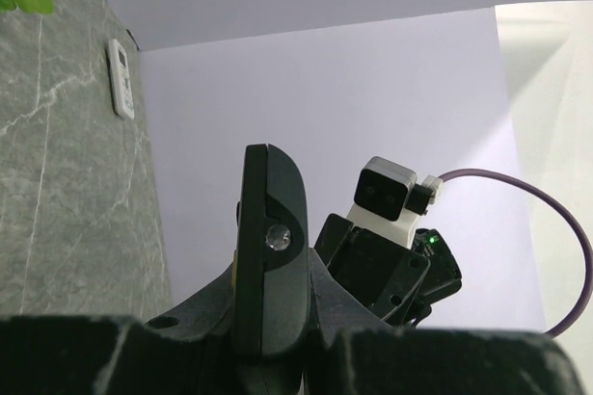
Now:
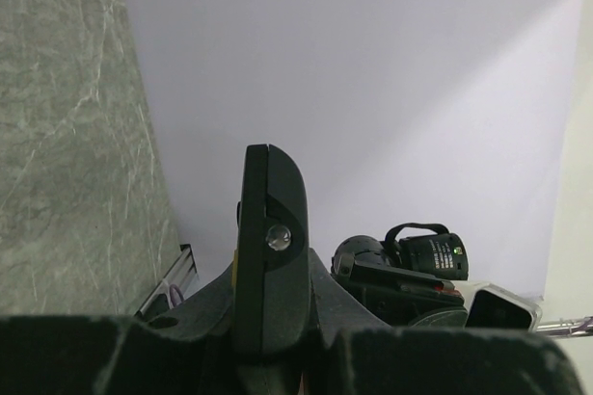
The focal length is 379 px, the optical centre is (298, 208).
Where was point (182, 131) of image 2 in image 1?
[190, 244]
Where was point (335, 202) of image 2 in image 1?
hidden
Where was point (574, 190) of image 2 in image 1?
[553, 282]
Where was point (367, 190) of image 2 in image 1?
hidden
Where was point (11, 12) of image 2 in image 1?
[80, 128]
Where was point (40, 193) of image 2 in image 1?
[81, 272]
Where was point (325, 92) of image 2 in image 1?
[319, 205]
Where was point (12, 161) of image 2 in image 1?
[66, 238]
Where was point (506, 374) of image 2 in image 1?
on the gripper
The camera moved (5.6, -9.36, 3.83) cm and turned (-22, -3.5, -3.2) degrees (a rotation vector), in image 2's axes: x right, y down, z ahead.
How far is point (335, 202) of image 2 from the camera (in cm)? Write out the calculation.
Same point in image 1: hidden, so can't triangulate
Estimated depth ~ 83.5 cm
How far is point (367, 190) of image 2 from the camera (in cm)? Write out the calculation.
Same point in image 1: hidden, so can't triangulate
Estimated depth ~ 83.3 cm
